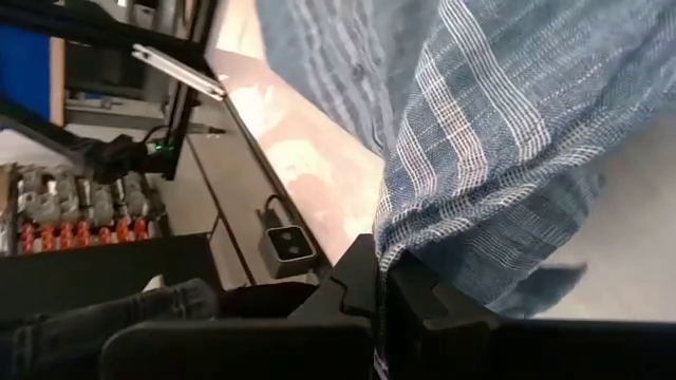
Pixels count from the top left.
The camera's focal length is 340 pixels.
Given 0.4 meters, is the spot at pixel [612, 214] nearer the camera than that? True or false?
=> true
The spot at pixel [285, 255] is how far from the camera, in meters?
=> 0.333 meters
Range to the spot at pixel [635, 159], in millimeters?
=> 173 millimeters
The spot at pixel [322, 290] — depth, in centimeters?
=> 6.8 centimeters
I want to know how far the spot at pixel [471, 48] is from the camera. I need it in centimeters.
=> 11.7 centimeters
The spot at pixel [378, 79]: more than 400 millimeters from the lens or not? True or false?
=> false
